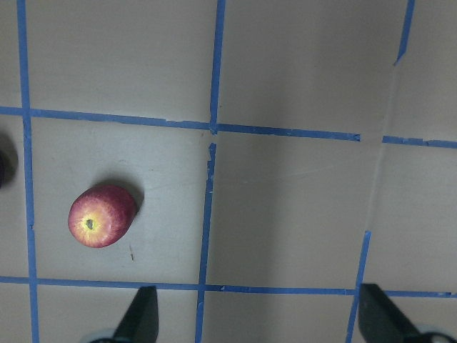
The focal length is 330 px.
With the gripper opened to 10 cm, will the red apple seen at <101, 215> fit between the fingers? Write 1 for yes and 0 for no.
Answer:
1
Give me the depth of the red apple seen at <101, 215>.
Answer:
about 394 mm
